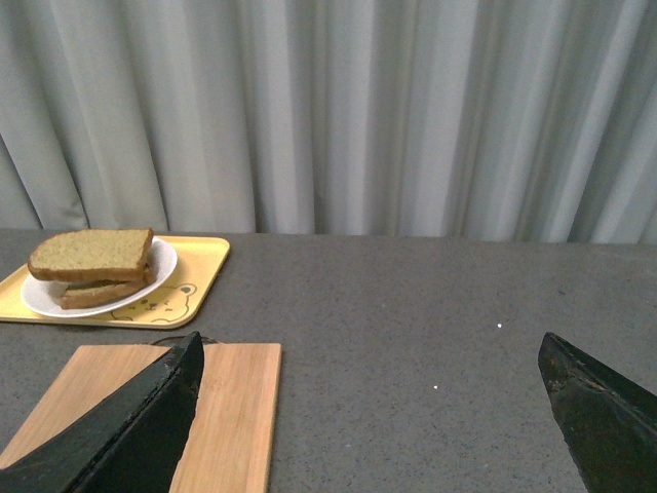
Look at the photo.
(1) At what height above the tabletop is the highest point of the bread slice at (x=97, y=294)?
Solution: Measured up from the tabletop, the highest point of the bread slice at (x=97, y=294) is at 0.046 meters.
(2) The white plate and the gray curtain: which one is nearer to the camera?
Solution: The white plate and the gray curtain differ in depth, and the closer of them is the white plate.
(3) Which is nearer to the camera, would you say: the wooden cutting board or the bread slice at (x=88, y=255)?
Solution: Out of the wooden cutting board and the bread slice at (x=88, y=255), closest to the camera is the wooden cutting board.
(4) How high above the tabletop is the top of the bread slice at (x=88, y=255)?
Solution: The top of the bread slice at (x=88, y=255) is 0.079 meters above the tabletop.
